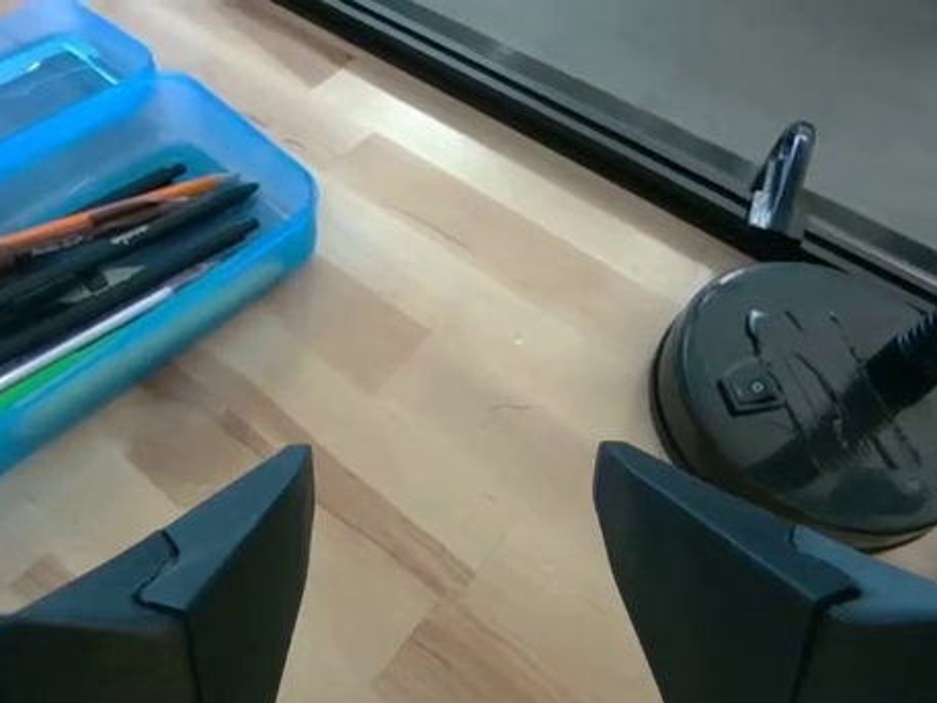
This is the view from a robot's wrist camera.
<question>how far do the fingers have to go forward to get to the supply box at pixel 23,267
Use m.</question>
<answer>0.207</answer>
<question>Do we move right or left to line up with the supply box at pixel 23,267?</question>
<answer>left</answer>
